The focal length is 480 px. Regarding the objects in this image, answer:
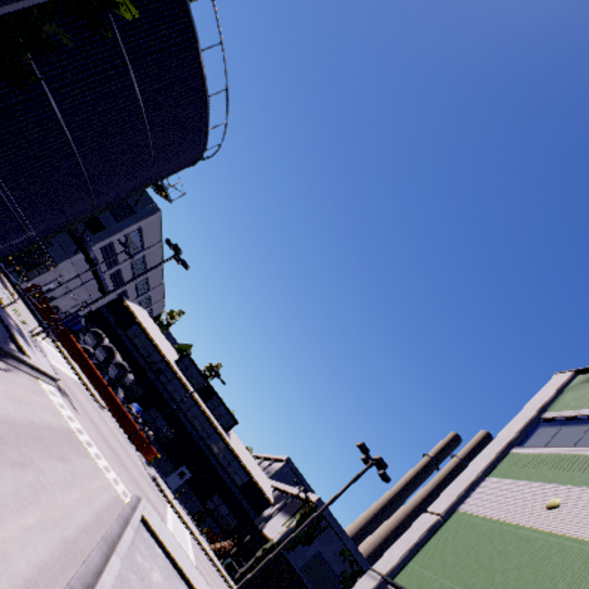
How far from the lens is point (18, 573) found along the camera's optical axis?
23.3 ft

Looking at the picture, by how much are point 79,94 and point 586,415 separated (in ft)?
67.0

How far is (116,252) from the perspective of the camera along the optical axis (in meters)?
53.2

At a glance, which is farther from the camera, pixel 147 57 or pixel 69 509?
pixel 147 57

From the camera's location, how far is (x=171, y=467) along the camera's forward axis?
54.3 meters

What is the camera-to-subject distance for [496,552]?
11026 mm

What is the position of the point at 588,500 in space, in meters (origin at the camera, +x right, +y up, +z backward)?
(6.82, -4.80, -10.47)

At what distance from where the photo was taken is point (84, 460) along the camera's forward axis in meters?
18.0

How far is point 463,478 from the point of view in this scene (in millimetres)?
15059

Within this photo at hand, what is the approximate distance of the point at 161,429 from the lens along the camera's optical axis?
53.6m

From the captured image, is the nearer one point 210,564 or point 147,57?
point 147,57

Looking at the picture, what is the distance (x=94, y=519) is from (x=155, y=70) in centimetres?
1625

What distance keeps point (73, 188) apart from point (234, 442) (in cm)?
4455

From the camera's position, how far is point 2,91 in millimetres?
16668

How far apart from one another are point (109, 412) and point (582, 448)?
41.3 meters

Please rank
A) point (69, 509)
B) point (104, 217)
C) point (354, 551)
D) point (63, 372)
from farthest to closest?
1. point (104, 217)
2. point (354, 551)
3. point (63, 372)
4. point (69, 509)

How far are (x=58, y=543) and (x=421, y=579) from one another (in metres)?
8.83

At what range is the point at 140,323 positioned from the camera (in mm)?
56240

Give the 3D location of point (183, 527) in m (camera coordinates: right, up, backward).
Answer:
(-8.68, -18.48, -37.27)

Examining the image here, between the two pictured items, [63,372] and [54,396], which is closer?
[54,396]

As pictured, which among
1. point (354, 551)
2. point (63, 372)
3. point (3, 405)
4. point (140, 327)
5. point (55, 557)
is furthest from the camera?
point (140, 327)

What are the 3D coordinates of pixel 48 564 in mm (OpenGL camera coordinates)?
(-4269, -4728, -8325)

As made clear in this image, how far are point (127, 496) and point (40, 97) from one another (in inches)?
654
